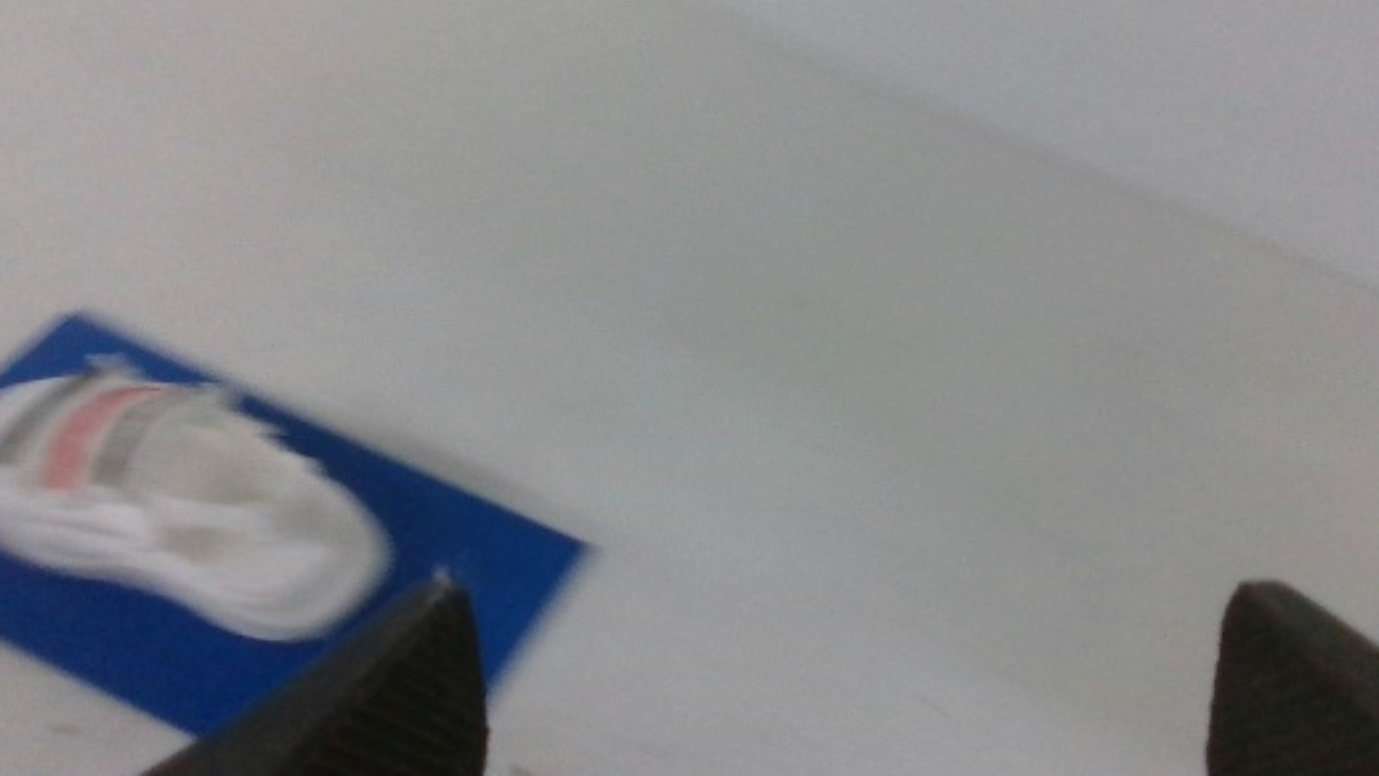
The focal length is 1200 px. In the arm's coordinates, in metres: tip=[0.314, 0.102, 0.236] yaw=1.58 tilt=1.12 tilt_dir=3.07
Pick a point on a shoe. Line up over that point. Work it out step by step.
Shoe: pixel (158, 511)
Where the gripper would land: below the image
Gap right in the image ~ -0.146 m
Gap up in the image ~ 0.131 m
Image right, in the arm's axes = (cos(yaw), sin(yaw)) = (cos(1.58), sin(1.58)) = (-0.009, 1.000)
Image up, in the arm's axes = (-sin(yaw), cos(yaw)) = (-1.000, -0.009)
Move = gap right * image right + gap up * image up = -0.146 * (-0.009, 1.000) + 0.131 * (-1.000, -0.009) = (-0.130, -0.147) m
Goal = tip + move = (0.314, 0.102) + (-0.130, -0.147) = (0.184, -0.045) m
Distance to move = sqrt((-0.130)**2 + (-0.147)**2) = 0.196 m
Lined up already (within 0.02 m)? 0.196 >= 0.02, so no
